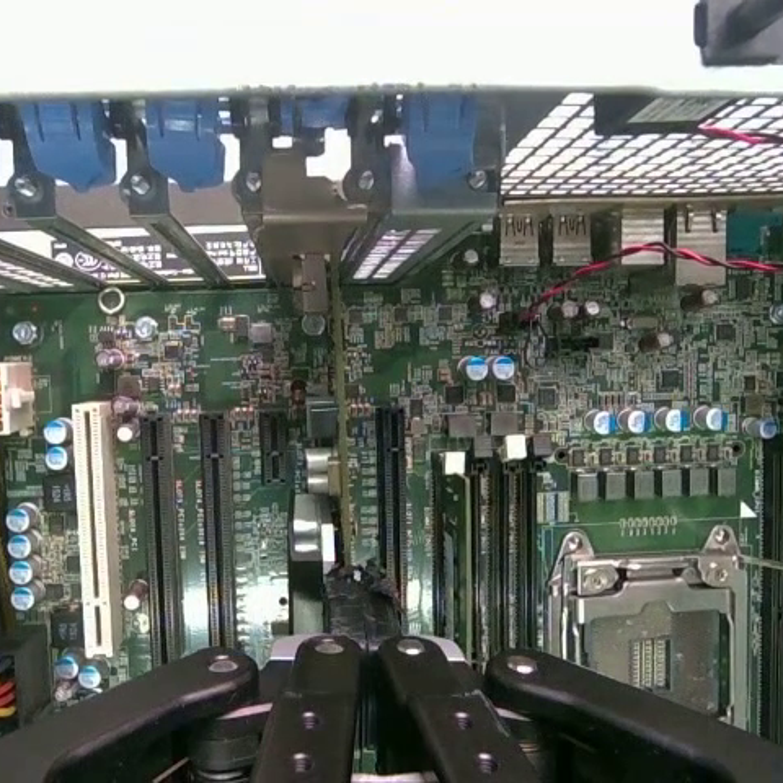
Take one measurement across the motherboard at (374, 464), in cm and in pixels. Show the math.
True span ≈ 27.7 cm
Endpoints: (9, 448), (771, 482)
Apparent span = √((771 - 9)² + (482 - 448)²) = 763 px
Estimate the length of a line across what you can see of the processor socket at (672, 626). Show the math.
True span ≈ 7.7 cm
Endpoints: (547, 626), (747, 626)
Apparent span = 747 - 547 = 200 px
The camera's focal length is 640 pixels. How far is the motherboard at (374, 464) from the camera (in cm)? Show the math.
Distance = focal length × true span / apparent span = 640 × 27.7 / 763 = 23.2 cm
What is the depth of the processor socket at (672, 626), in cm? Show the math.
Distance = focal length × true span / apparent span = 640 × 7.7 / 200 = 24.6 cm
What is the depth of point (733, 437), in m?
0.234
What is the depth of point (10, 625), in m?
0.223
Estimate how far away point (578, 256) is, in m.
0.214
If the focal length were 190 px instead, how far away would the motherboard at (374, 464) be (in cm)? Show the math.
Distance = focal length × true span / apparent span = 190 × 27.7 / 763 = 6.9 cm
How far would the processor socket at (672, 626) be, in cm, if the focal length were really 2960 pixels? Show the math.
Distance = focal length × true span / apparent span = 2960 × 7.7 / 200 = 114.0 cm
